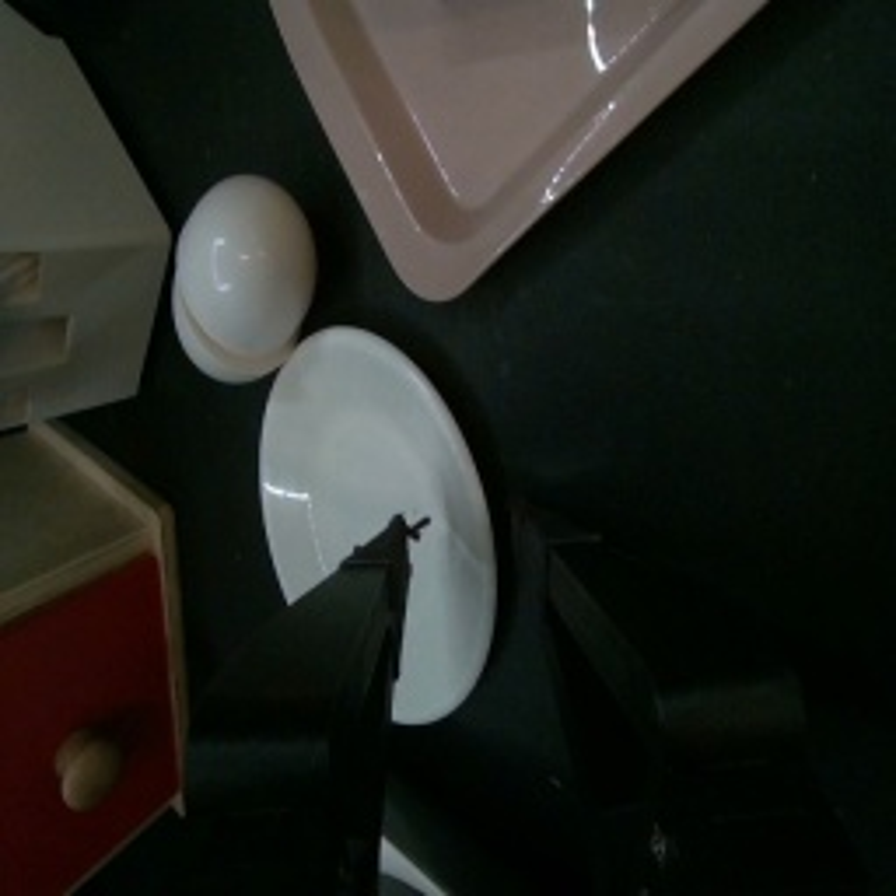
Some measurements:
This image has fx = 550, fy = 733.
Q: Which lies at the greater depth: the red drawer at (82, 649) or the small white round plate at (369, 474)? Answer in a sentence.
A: For the red drawer at (82, 649) versus the small white round plate at (369, 474), the deeper object is the red drawer.
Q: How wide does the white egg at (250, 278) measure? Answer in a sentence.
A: A grasp on the white egg at (250, 278) requires a jaw opening of about 39 mm.
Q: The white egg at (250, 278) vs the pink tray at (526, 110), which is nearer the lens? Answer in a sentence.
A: Between the white egg at (250, 278) and the pink tray at (526, 110), the one more in the foreground is the pink tray.
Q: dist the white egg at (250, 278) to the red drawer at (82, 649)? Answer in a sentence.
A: The 3D distance between the white egg at (250, 278) and the red drawer at (82, 649) comes to 168 mm.
